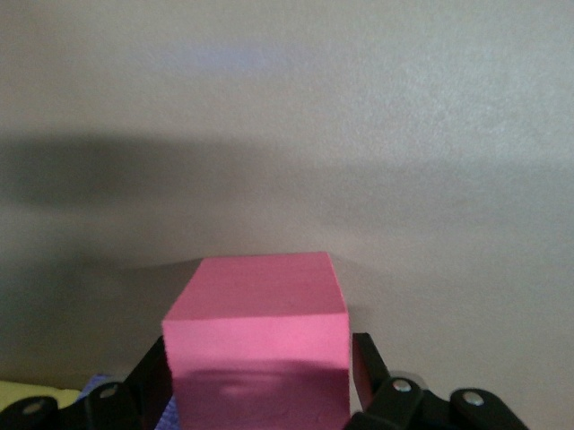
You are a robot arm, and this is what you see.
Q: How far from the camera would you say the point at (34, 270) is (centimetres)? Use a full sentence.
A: Along the camera's viewing axis, the point at (34, 270) is 16.8 centimetres out.
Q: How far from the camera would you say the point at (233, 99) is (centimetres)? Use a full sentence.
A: Along the camera's viewing axis, the point at (233, 99) is 15.0 centimetres out.
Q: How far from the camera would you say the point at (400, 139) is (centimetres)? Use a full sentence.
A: Along the camera's viewing axis, the point at (400, 139) is 15.5 centimetres out.
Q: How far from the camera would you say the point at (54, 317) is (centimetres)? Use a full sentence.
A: Along the camera's viewing axis, the point at (54, 317) is 17.3 centimetres out.
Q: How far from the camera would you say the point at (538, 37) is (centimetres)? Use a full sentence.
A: Along the camera's viewing axis, the point at (538, 37) is 14.6 centimetres out.
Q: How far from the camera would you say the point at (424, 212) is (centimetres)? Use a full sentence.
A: Along the camera's viewing axis, the point at (424, 212) is 16.3 centimetres out.
